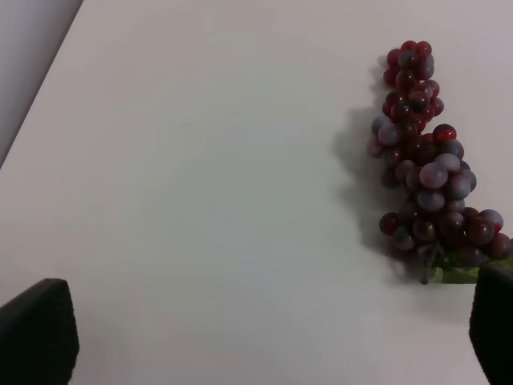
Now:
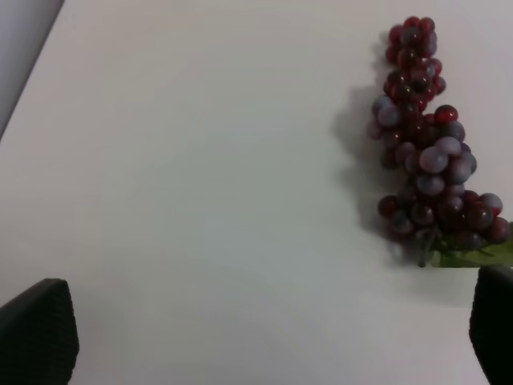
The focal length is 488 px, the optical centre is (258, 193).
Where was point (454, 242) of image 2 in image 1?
[456, 259]
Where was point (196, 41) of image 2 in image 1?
[199, 64]
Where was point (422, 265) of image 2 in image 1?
[425, 282]
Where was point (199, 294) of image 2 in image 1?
[200, 311]
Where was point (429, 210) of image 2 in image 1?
[430, 226]
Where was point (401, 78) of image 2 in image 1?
[400, 98]
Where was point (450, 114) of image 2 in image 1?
[449, 133]
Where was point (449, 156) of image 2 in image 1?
[448, 171]
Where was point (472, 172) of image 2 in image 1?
[472, 188]
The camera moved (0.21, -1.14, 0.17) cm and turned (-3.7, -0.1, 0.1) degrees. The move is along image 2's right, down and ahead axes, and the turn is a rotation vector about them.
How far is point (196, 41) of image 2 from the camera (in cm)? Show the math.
In image 1: (199, 64)
Lens distortion: small
Without the rotation = (199, 64) rotated by (3.7, 0.1, -0.1) degrees = (198, 30)
Disparity in y = 30 − 41 = -11 px
Pixels from centre = 30 − 193 = -163 px
Depth = (focal length × move down − pixels from centre × move ahead) / disparity = (488 × (-1.14) − (-163) × 0.17) / (-11) = (-556.32 − (-27.71)) / (-11) = -528.61 / (-11) = 48.1 cm
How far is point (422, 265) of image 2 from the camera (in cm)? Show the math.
In image 1: (425, 282)
Lens distortion: small
Without the rotation = (425, 282) rotated by (3.7, 0.1, -0.1) degrees = (424, 250)
Disparity in y = 250 − 265 = -15 px
Pixels from centre = 250 − 193 = 57 px
Depth = (focal length × move down − pixels from centre × move ahead) / disparity = (488 × (-1.14) − 57 × 0.17) / (-15) = (-556.32 − 9.69) / (-15) = -566.01 / (-15) = 37.7 cm
